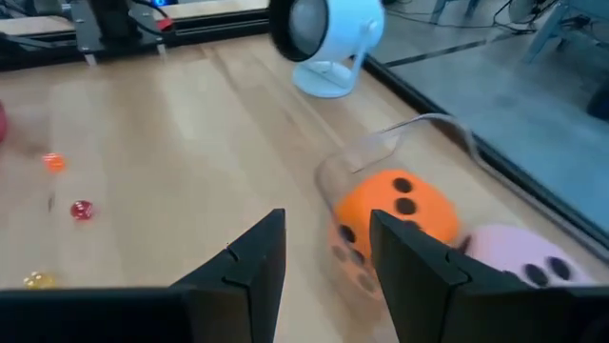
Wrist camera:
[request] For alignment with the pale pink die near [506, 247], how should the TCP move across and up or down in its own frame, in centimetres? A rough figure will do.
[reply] 14 centimetres to the right, then 8 centimetres down
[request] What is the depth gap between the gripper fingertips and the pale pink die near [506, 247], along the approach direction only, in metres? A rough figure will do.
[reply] approximately 0.10 metres
